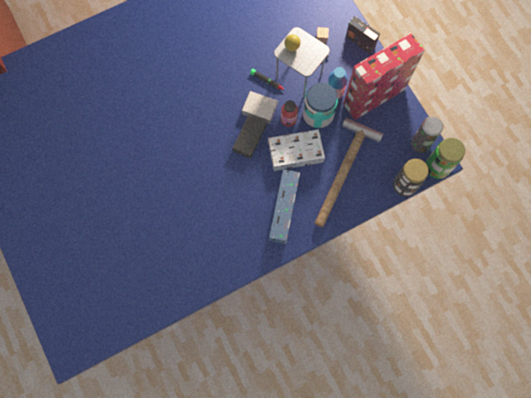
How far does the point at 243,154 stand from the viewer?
5.310 ft

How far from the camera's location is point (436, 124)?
4.954 ft

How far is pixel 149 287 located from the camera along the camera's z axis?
1535mm

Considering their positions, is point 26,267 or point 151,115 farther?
point 151,115

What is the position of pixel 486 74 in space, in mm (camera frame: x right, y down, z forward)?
(898, -507, 2433)

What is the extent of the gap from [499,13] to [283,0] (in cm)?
120.5

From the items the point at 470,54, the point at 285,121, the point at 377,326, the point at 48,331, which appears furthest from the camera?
the point at 470,54

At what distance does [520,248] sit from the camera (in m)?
2.24

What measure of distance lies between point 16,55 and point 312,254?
3.937 feet

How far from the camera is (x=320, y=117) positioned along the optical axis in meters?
1.58

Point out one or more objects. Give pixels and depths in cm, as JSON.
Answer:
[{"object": "jar", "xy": [319, 105], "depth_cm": 154.7}, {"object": "box", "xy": [382, 75], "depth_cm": 145.9}]

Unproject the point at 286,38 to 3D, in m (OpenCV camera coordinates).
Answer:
(0.054, -0.410, 1.530)

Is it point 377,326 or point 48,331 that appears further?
point 377,326

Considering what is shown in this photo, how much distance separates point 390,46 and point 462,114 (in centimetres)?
102.7

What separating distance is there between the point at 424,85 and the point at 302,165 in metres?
1.04

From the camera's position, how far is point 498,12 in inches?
98.79

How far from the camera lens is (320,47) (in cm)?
156.2

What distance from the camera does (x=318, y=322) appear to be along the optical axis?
2168 millimetres
